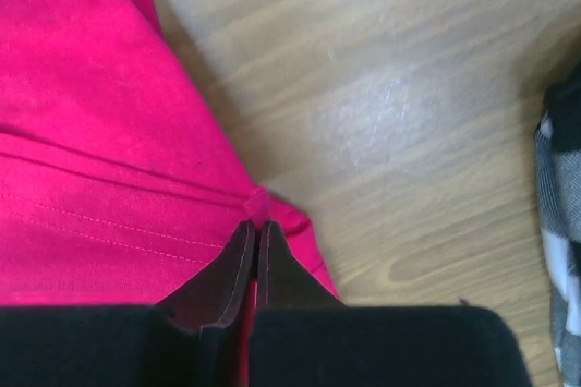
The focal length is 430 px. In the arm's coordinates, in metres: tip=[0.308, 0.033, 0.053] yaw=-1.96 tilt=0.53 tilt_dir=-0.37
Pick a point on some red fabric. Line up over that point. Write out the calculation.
Red fabric: at (86, 181)
Spot straight below the gripper: (264, 194)
Gap right in the picture ≈ -0.075 m
Gap up in the picture ≈ 0.007 m
Picture right, in the arm's axes = (cos(yaw), sin(yaw)) = (cos(-1.96), sin(-1.96)) = (-0.379, -0.925)
Picture up, in the arm's axes = (-sin(yaw), cos(yaw)) = (0.925, -0.379)
Move = gap right × picture right + gap up × picture up = -0.075 × (-0.379, -0.925) + 0.007 × (0.925, -0.379) = (0.035, 0.067) m
Goal = tip + move = (0.308, 0.033) + (0.035, 0.067) = (0.343, 0.100) m
Length of the move = √(0.035² + 0.067²) = 0.076 m
Lined up before moving (within 0.02 m)? 0.076 ≥ 0.02, so no
